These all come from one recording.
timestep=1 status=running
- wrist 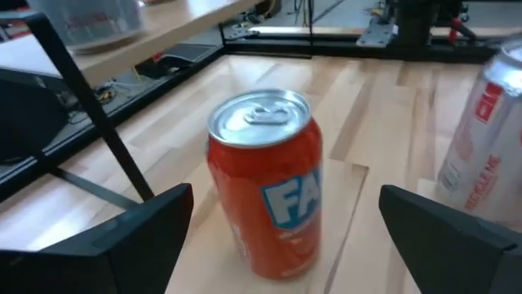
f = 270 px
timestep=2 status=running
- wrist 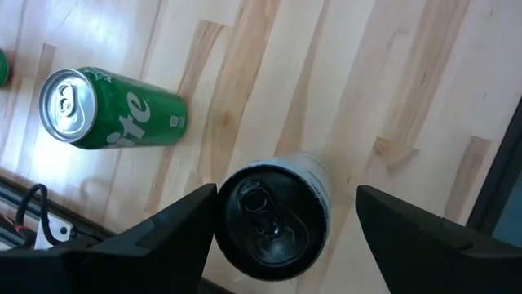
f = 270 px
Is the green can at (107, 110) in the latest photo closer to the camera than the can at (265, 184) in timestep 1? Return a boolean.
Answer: False
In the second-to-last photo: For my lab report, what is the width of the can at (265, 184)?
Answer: About 6cm
